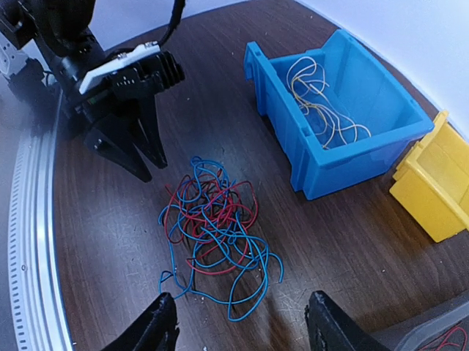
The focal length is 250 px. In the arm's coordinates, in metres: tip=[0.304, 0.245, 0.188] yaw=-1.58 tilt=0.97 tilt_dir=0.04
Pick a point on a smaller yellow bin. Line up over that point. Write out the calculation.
Smaller yellow bin: pixel (430, 186)
Going straight down, the gripper lands at: (255, 310)
Offset right in the picture ≈ 0.197 m
Offset up in the picture ≈ 0.095 m
Picture right, in the arm's axes = (cos(yaw), sin(yaw)) = (cos(-1.58), sin(-1.58)) = (-0.009, -1.000)
Picture up, in the arm's axes = (-sin(yaw), cos(yaw)) = (1.000, -0.009)
Move = offset right * picture right + offset up * picture up = 0.197 * (-0.009, -1.000) + 0.095 * (1.000, -0.009) = (0.093, -0.198) m
New position = tip + move = (0.304, 0.245) + (0.093, -0.198) = (0.397, 0.047) m
Distance to move = sqrt(0.093^2 + (-0.198)^2) = 0.219 m
Already lined up (within 0.02 m)? 0.219 >= 0.02, so no
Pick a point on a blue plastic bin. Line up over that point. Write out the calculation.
Blue plastic bin: pixel (363, 88)
Going straight down, the gripper lands at: (255, 310)
Offset right in the picture ≈ 0.167 m
Offset up in the picture ≈ 0.257 m
Picture right, in the arm's axes = (cos(yaw), sin(yaw)) = (cos(-1.58), sin(-1.58)) = (-0.009, -1.000)
Picture up, in the arm's axes = (-sin(yaw), cos(yaw)) = (1.000, -0.009)
Move = offset right * picture right + offset up * picture up = 0.167 * (-0.009, -1.000) + 0.257 * (1.000, -0.009) = (0.255, -0.169) m
New position = tip + move = (0.304, 0.245) + (0.255, -0.169) = (0.559, 0.076) m
Distance to move = sqrt(0.255^2 + (-0.169)^2) = 0.306 m
Already lined up (within 0.02 m)? 0.306 >= 0.02, so no
